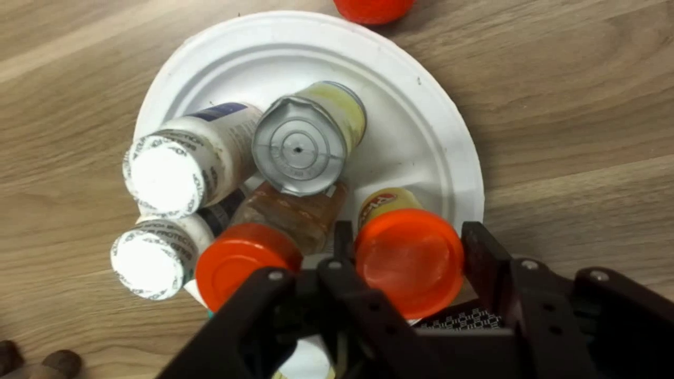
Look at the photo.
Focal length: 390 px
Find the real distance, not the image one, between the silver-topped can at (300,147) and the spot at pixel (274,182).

0.022 m

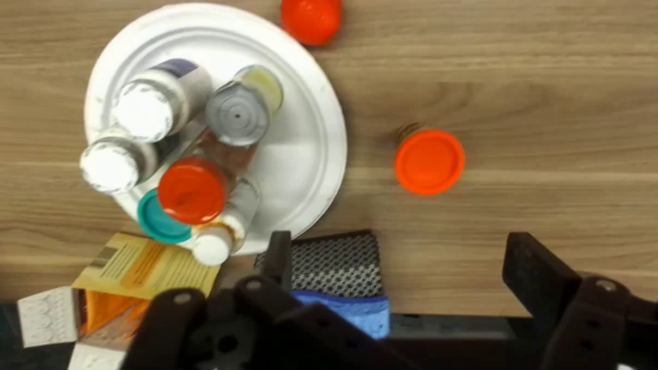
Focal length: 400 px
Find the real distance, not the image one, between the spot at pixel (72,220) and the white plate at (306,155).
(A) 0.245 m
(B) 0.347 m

(A)

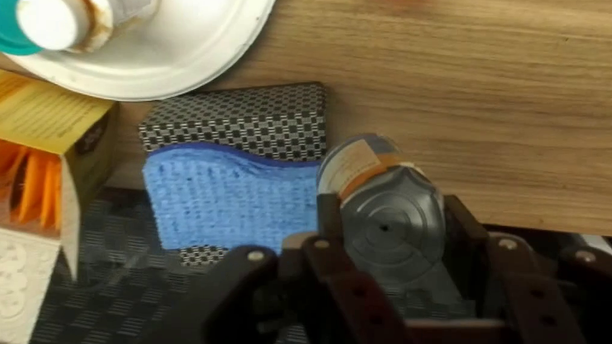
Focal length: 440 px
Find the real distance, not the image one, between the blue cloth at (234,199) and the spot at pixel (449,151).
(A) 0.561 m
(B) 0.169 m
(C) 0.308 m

(B)

